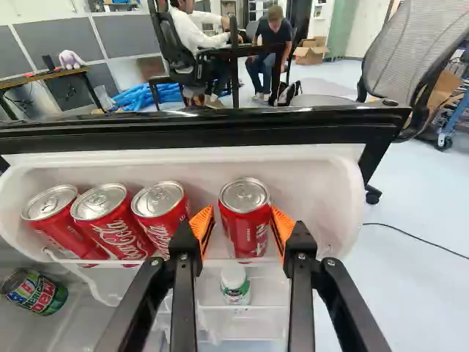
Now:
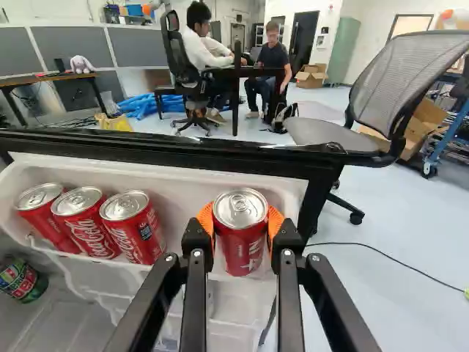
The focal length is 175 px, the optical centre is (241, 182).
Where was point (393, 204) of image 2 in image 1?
[409, 180]
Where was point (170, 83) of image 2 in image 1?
[164, 71]
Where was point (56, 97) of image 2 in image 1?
[49, 97]
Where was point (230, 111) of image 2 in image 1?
[230, 96]
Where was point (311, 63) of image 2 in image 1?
[309, 37]
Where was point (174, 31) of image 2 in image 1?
[164, 13]
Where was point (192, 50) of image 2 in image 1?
[184, 32]
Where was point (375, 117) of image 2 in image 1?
[392, 88]
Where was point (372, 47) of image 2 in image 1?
[374, 14]
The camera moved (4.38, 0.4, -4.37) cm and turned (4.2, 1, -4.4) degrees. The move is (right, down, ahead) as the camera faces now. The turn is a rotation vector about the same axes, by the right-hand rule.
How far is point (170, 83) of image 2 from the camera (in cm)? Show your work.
Same point in image 1: (164, 71)
Lens distortion: small
With the camera's turn undone = (164, 71) rotated by (-4.2, -1, 4.4) degrees = (172, 82)
Shift in x = 172 - 170 = 2 px, too small to triangulate
Estimated depth ≈ 342.6 cm
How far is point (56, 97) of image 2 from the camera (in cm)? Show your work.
Same point in image 1: (49, 97)
Lens distortion: too large to triangulate
Estimated depth ≈ 231.4 cm
